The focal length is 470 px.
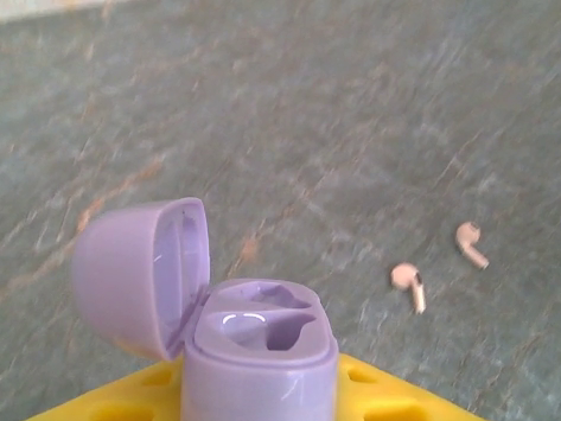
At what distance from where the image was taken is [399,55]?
1.599ft

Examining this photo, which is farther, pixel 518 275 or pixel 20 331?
pixel 518 275

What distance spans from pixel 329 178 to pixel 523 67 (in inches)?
11.29

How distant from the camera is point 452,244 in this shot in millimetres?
341

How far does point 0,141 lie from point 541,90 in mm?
499

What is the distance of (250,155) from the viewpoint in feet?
1.212

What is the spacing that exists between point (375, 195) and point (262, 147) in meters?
0.096

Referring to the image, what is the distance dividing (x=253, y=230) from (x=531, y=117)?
0.300 m

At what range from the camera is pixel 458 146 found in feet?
1.343

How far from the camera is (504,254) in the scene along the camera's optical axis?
34.2 cm

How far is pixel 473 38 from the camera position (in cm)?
52.9

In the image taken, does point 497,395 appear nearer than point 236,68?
Yes

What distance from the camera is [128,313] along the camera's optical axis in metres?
0.062

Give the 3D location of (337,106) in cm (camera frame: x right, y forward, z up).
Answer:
(5.1, 42.2, 9.4)

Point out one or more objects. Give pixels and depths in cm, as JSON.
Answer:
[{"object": "case", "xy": [257, 381], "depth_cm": 5.3}]

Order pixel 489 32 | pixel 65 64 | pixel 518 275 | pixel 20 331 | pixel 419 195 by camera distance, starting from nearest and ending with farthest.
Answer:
pixel 20 331 → pixel 518 275 → pixel 419 195 → pixel 65 64 → pixel 489 32

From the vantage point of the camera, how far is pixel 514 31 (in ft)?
1.802

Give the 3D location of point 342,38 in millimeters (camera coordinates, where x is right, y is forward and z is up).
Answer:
(64, 494, 181)
